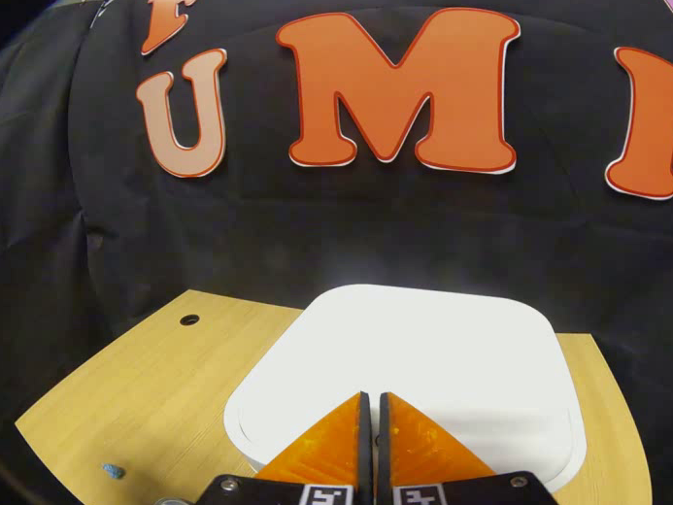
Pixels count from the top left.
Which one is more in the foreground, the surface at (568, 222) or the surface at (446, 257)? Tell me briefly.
The surface at (568, 222), it seems.

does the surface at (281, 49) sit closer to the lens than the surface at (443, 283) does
Yes

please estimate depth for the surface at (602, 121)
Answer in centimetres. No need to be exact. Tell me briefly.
That's 27 cm.

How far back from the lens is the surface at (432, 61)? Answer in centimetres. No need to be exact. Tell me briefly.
Maybe 32 cm.

